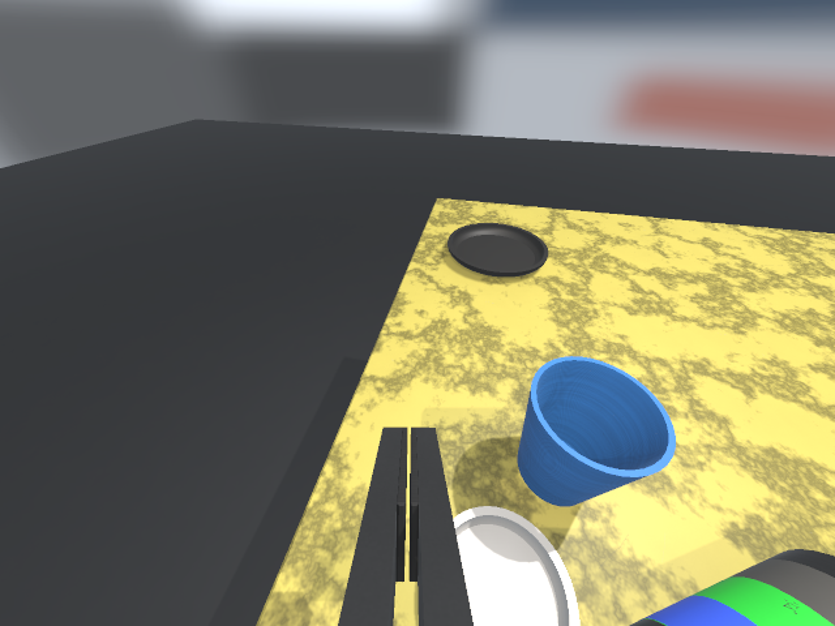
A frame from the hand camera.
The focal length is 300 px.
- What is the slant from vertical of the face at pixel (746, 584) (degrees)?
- approx. 21°
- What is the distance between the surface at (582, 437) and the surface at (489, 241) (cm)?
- approx. 30 centimetres
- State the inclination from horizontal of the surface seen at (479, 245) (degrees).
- approx. 0°
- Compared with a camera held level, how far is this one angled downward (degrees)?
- approx. 42°
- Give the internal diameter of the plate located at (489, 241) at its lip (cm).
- approx. 12 centimetres
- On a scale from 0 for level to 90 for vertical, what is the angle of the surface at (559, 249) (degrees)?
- approx. 0°
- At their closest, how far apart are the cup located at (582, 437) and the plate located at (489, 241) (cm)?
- approx. 19 centimetres
